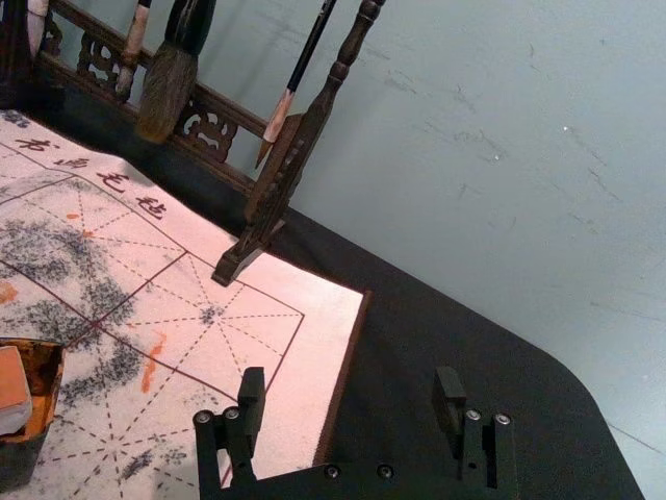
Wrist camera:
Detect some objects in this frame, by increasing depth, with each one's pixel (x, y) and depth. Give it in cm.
- dark square container: [43, 360], 16.2 cm
- white calligraphy practice mat: [98, 260], 25.5 cm
- calligraphy brush: [170, 81], 27.7 cm
- calligraphy brush: [129, 56], 29.4 cm
- wooden brush stand: [206, 129], 31.3 cm

